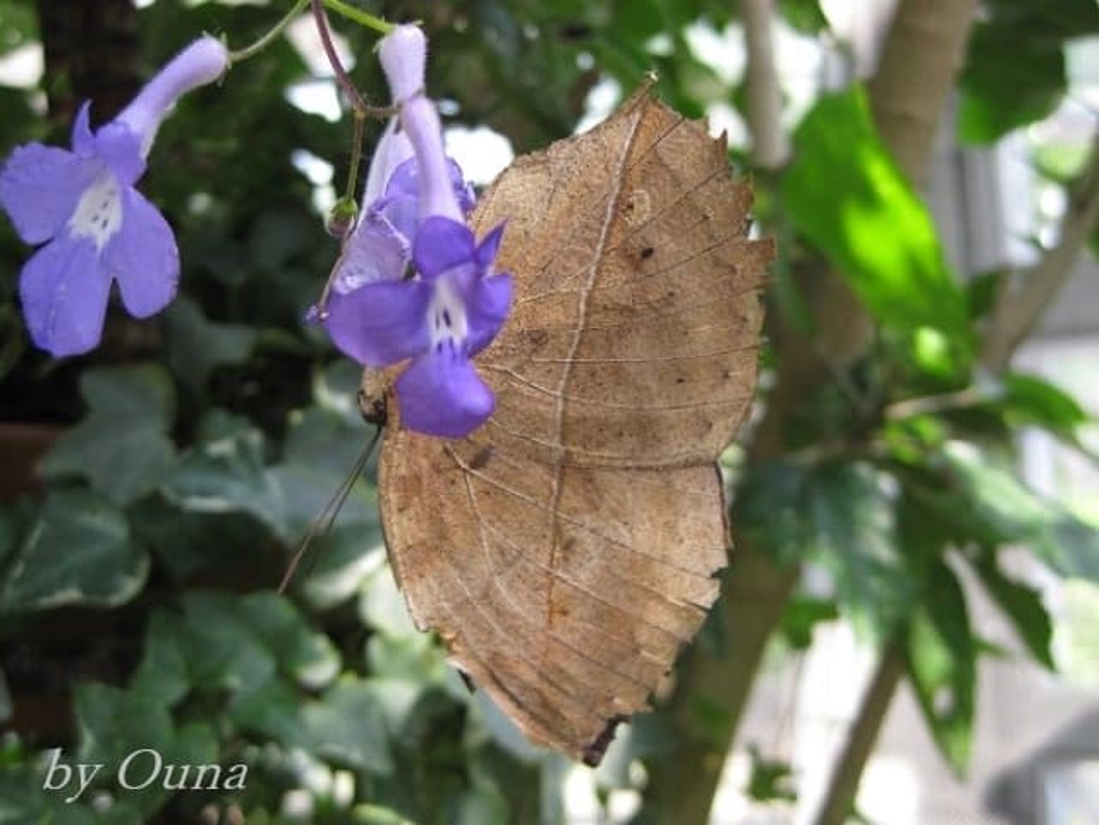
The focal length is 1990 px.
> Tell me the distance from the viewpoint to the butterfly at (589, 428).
19.1cm
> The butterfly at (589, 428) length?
6.1cm
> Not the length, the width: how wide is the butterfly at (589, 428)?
3.3cm
